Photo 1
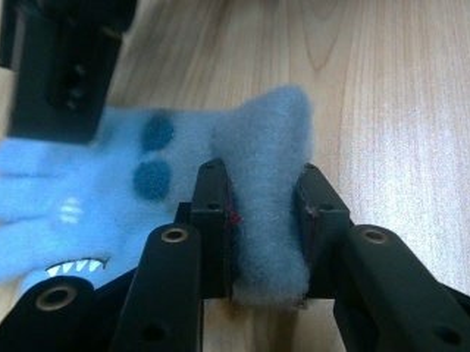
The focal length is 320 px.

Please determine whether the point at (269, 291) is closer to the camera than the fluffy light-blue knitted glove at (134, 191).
yes
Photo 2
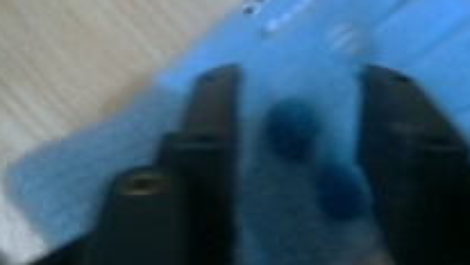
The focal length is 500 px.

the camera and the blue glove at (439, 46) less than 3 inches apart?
no
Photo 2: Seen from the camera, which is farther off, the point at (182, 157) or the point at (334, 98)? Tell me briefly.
The point at (334, 98) sits farther back.
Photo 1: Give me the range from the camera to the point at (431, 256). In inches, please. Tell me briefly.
Somewhere near 4.2 inches.
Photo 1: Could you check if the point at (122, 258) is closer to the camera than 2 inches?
no
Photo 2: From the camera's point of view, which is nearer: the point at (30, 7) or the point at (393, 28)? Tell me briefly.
The point at (393, 28).
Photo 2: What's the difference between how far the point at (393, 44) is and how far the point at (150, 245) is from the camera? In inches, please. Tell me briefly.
I'd say 2.7 inches.
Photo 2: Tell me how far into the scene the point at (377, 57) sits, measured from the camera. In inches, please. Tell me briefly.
Estimated at 4.9 inches.
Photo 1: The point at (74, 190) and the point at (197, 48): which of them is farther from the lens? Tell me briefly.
That would be the point at (197, 48).
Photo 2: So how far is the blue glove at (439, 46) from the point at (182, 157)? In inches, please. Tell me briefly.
Close to 3.3 inches.
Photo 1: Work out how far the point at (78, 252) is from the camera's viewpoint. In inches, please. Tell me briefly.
3.7 inches from the camera.
